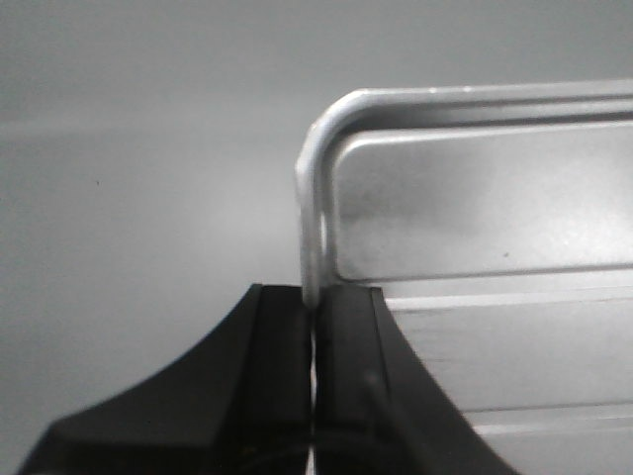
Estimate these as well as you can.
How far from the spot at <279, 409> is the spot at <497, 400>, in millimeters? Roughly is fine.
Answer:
96
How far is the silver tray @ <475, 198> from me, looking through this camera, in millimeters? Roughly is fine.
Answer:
127
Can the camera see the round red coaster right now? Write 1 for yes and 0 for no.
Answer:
0
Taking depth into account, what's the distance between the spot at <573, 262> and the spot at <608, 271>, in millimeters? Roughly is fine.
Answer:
12
